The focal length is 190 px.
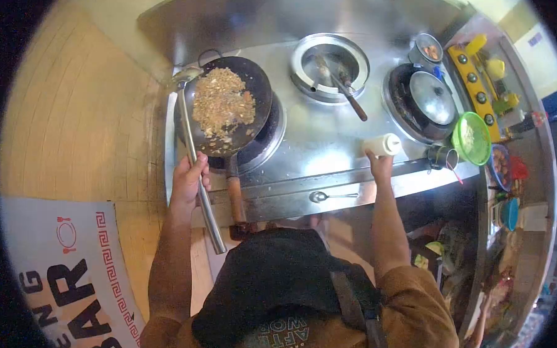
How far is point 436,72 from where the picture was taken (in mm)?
593

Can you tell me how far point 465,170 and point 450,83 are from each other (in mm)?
442

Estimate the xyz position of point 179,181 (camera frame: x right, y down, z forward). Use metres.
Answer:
(-0.204, 0.016, 0.356)

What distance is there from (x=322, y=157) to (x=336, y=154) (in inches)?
2.05

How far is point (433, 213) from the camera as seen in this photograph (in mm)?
857

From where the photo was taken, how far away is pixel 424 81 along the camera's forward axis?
0.490 metres

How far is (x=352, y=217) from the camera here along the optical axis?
1222 mm

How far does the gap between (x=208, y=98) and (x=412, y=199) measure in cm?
123.2

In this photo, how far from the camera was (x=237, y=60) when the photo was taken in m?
0.582

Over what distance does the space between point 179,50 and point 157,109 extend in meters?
0.343

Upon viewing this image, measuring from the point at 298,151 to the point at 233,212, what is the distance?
302 mm

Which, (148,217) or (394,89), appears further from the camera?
(148,217)

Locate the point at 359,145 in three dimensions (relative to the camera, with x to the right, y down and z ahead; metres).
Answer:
(0.290, -0.103, 0.642)

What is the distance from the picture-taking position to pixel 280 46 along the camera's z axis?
2.403ft

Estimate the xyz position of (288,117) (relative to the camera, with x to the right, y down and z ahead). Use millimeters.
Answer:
(35, -206, 676)

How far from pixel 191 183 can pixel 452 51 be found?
1.199 m

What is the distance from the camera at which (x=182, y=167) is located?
0.363m

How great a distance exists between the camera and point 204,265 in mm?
1142

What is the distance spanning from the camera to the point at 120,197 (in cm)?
57.6
